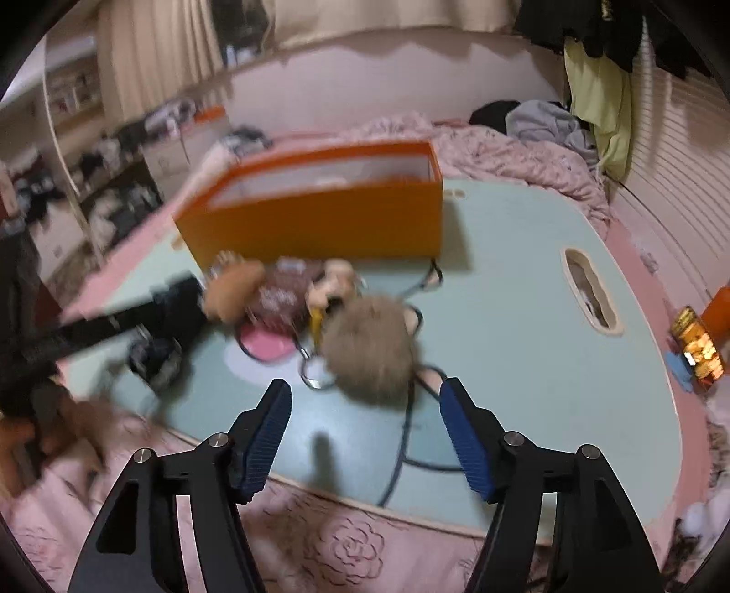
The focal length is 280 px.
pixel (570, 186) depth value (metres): 0.60
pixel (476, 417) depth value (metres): 0.08
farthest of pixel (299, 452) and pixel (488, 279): pixel (488, 279)
